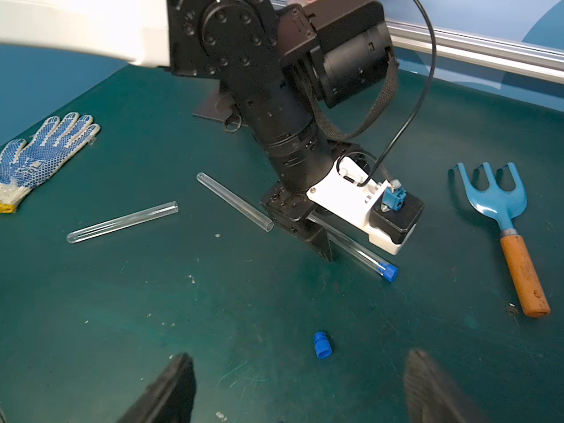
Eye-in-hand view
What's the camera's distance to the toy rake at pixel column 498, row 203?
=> ~36.3 cm
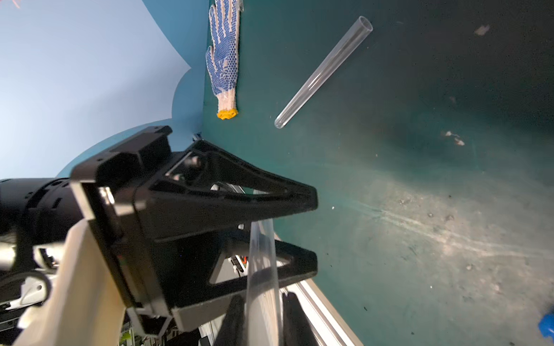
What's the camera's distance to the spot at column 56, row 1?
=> ~40.3 cm
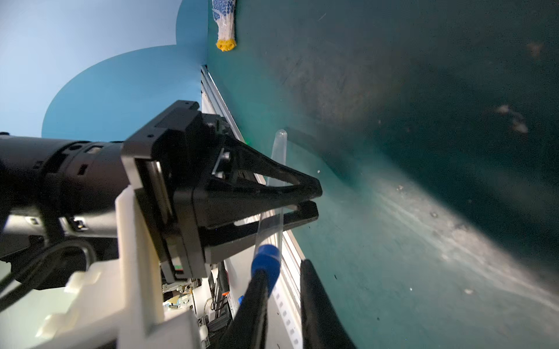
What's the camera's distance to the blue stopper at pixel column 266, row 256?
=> ~9.4 cm
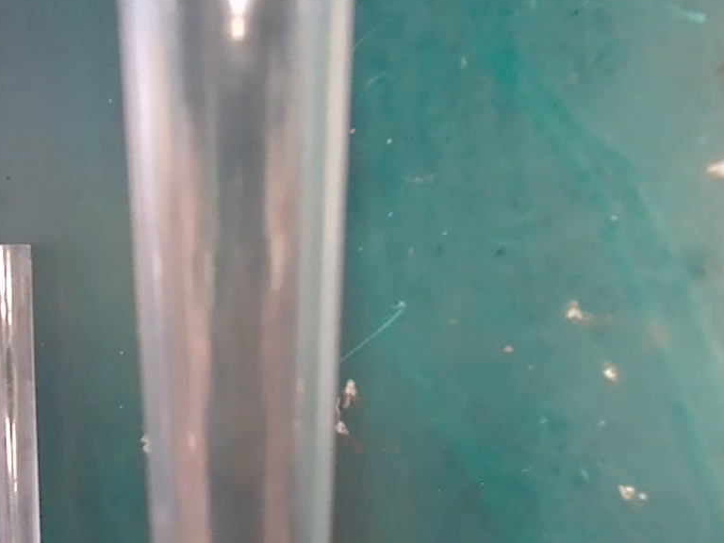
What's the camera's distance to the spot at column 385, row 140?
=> ~13.9 cm
